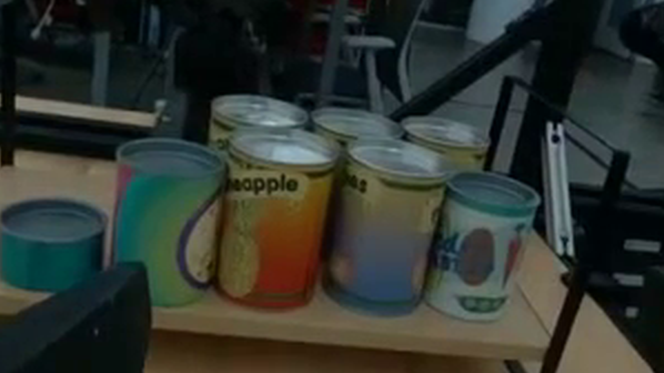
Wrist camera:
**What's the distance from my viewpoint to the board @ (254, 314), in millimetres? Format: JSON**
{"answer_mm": 439}

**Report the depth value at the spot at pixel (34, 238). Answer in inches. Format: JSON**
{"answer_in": 16.9}

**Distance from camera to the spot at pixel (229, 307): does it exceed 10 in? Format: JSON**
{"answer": true}

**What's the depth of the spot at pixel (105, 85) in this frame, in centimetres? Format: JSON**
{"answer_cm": 294.1}

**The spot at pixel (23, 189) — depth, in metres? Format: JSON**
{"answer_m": 0.555}

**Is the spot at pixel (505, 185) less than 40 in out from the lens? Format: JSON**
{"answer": true}

